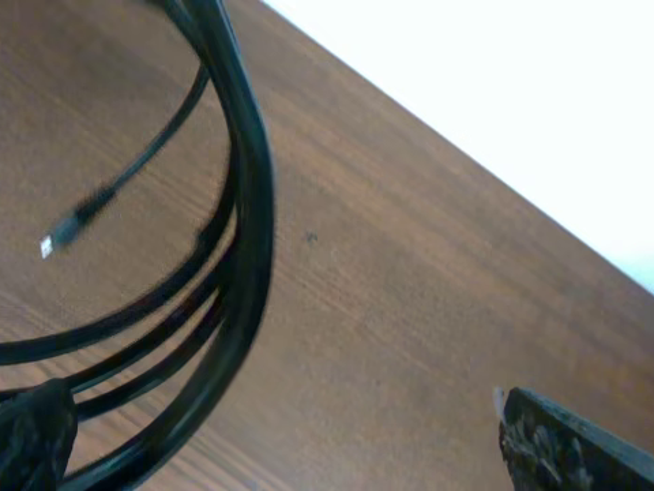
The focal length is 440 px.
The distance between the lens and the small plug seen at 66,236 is 33.5 cm.
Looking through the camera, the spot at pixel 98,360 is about 32.0 cm away.
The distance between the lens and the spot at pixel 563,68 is 39.4 cm.
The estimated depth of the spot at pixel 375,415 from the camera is 38.6 cm.
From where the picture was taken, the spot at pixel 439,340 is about 43.2 cm away.
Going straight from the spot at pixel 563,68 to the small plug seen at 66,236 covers 43.9 cm.
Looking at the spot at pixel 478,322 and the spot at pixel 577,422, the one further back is the spot at pixel 478,322.
